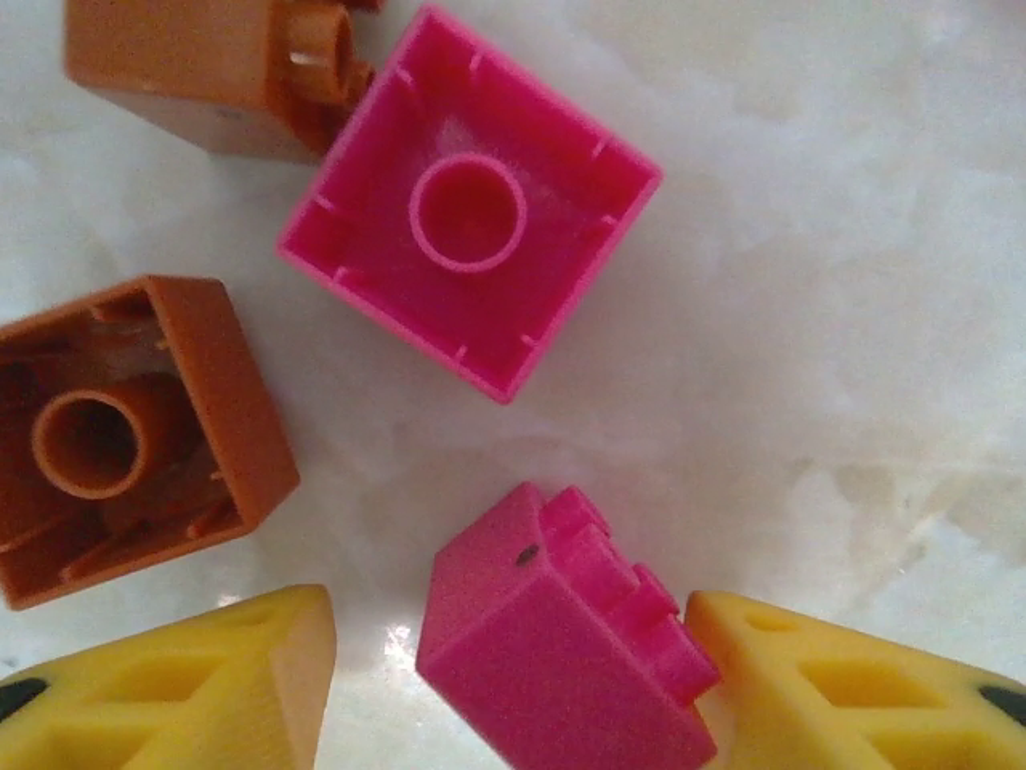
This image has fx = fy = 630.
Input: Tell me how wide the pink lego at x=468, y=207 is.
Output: About 3.1cm.
